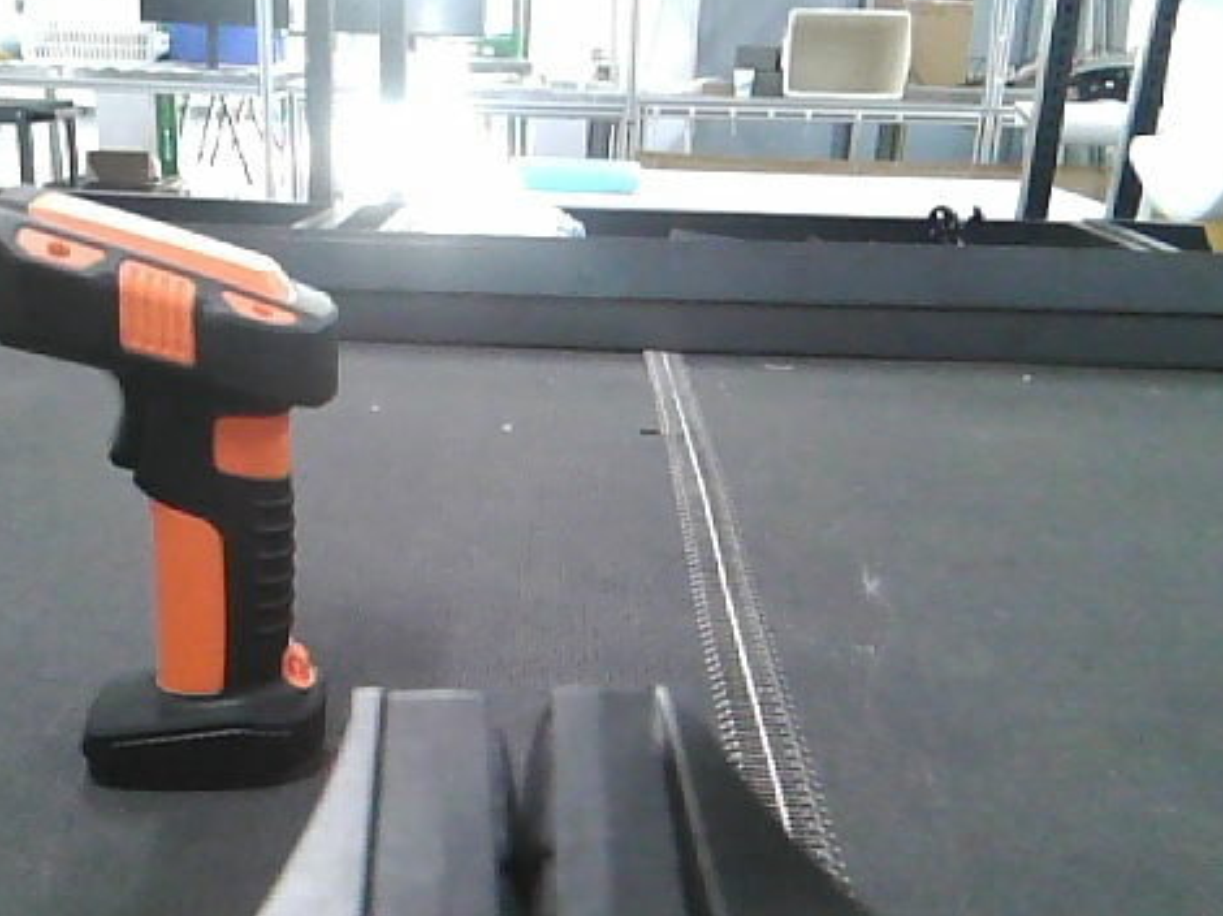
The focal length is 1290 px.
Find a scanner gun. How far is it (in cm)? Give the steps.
Position in the image: (191, 508)
Edges: (158, 222), (184, 784)
Span in the image = √((184 − 158)² + (784 − 222)²) = 563 px
True span ≈ 17.6 cm
Depth = focal length × true span ÷ span in the image = 1290 × 17.6 ÷ 563 = 40.3 cm
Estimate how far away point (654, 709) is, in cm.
10.8
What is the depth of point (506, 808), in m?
0.096
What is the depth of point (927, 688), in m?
0.492
